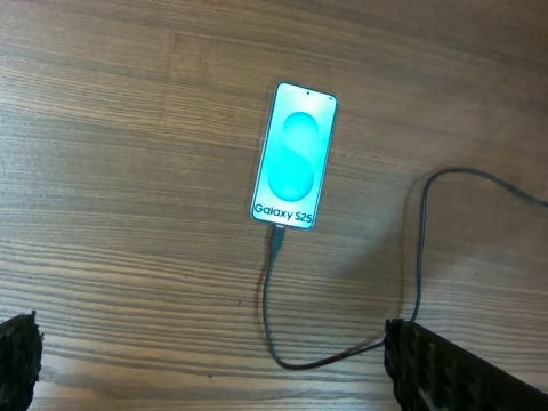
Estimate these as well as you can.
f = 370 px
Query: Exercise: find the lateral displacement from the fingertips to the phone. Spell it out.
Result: right: eight centimetres
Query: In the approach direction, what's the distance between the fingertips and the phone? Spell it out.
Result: thirty centimetres
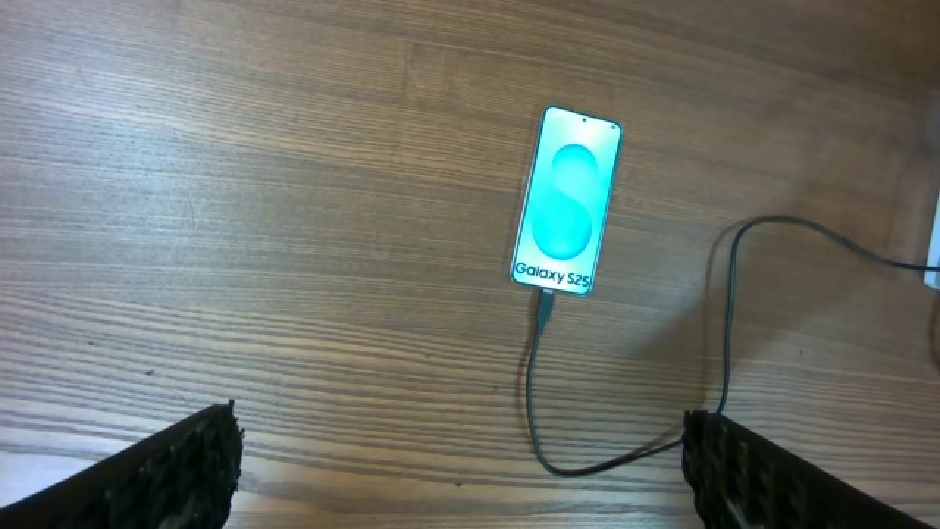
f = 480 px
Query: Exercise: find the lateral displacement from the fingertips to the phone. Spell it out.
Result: right: eight centimetres
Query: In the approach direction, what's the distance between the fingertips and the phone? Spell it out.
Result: thirty centimetres
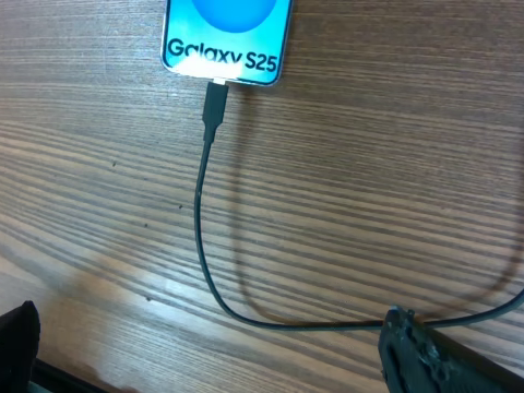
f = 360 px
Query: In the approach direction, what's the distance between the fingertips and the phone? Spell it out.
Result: fourteen centimetres
